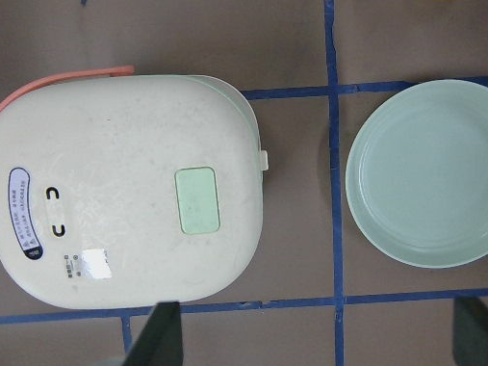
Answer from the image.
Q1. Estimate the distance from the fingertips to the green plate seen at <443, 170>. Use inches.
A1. 14.1 inches

